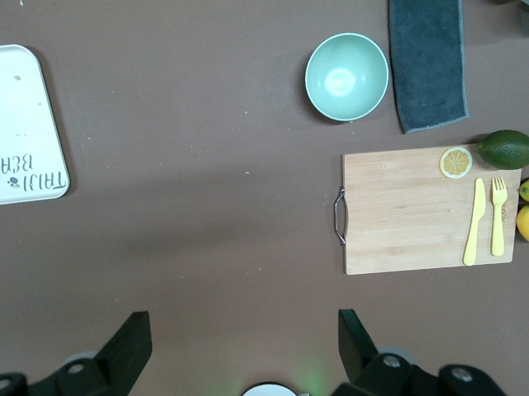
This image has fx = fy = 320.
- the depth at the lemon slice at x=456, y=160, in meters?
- 0.579 meters, roughly.
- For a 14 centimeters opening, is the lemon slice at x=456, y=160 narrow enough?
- Yes
